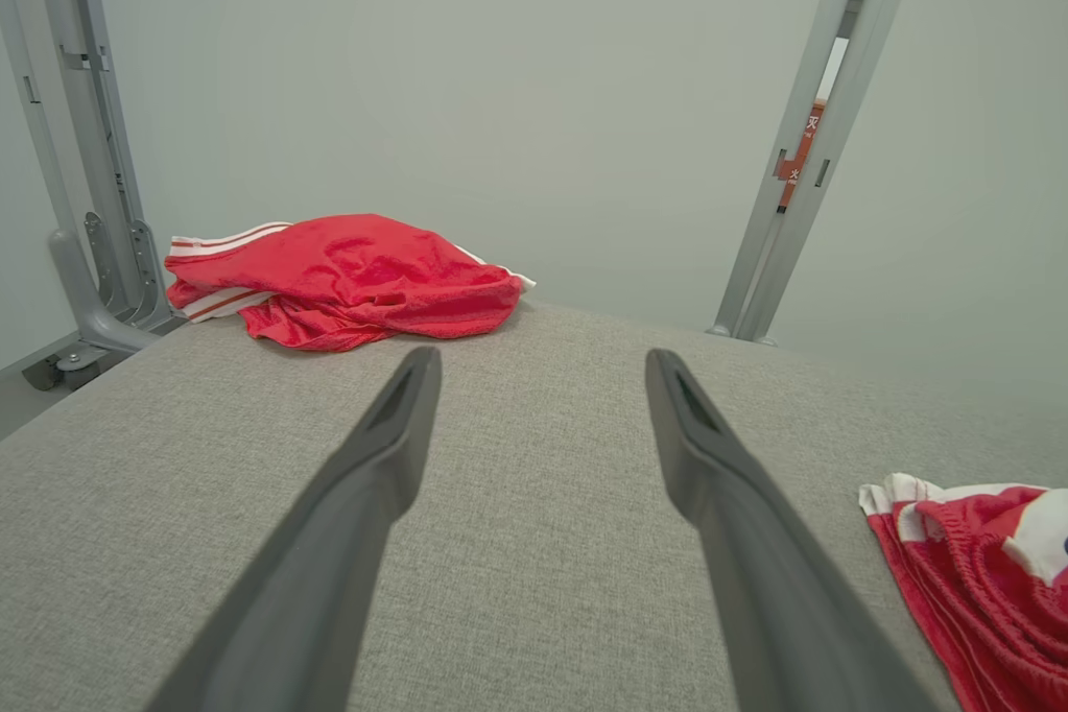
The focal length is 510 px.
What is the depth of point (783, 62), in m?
0.602
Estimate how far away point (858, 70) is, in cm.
58.7
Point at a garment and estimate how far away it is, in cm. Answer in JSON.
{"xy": [334, 282], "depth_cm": 39.5}
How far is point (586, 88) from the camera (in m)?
0.654
